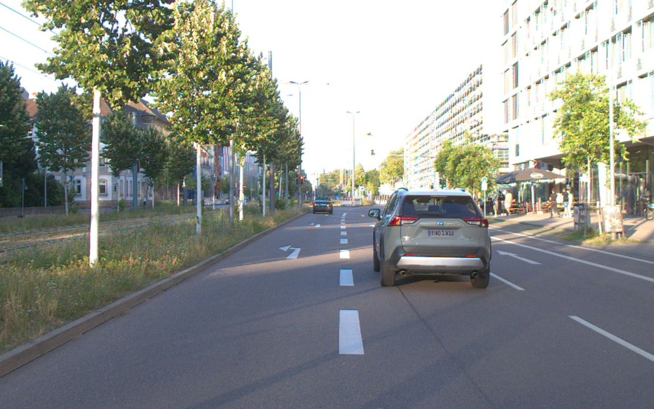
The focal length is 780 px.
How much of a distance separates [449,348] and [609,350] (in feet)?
5.34

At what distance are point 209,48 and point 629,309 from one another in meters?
15.0

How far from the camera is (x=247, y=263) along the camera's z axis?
17.3m

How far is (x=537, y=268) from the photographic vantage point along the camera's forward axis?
1707 centimetres

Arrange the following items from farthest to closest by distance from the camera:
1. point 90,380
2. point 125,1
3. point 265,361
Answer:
point 125,1 > point 265,361 > point 90,380

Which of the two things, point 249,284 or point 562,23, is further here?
point 562,23

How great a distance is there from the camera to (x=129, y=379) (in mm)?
6390

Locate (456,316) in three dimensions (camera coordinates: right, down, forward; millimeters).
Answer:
(1669, 1374, 10080)

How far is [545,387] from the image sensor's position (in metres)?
6.40

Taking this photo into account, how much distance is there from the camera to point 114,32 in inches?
508

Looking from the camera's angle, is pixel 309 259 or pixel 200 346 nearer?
pixel 200 346

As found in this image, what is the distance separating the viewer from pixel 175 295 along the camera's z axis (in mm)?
11757

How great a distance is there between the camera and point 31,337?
752 centimetres

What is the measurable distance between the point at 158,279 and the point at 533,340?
667 cm

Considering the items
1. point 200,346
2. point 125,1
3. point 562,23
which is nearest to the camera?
point 200,346

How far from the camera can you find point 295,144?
53024 mm

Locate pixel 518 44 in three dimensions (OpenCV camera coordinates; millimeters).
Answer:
(19536, -15543, 79683)

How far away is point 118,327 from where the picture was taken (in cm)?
876

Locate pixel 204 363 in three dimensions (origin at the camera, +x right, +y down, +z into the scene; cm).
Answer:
(-111, 136, 701)

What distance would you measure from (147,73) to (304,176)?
65783mm

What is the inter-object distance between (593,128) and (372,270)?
55.6 ft

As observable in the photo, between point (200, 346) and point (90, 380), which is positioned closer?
point (90, 380)

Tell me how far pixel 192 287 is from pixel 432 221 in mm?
4051
